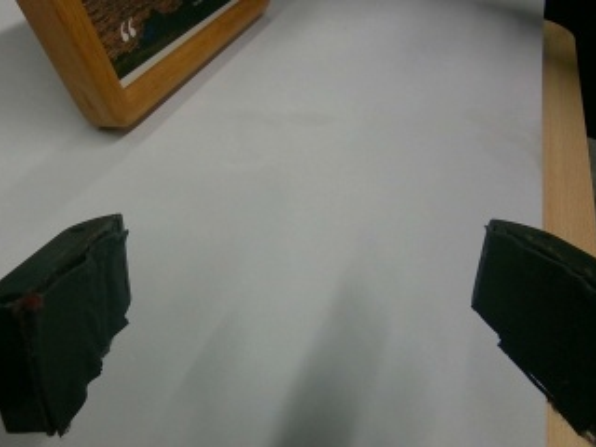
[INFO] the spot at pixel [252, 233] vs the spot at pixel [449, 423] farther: The spot at pixel [252, 233].
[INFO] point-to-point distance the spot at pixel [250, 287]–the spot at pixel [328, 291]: 30 millimeters.
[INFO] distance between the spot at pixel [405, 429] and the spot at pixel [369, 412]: 12 millimeters.
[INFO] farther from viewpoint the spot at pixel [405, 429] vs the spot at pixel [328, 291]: The spot at pixel [328, 291].
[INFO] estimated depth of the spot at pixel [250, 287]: 147 millimeters.
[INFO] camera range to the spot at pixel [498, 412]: 138 millimeters.
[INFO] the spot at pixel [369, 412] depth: 128 millimeters.
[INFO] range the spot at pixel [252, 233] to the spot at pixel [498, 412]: 105 millimeters.
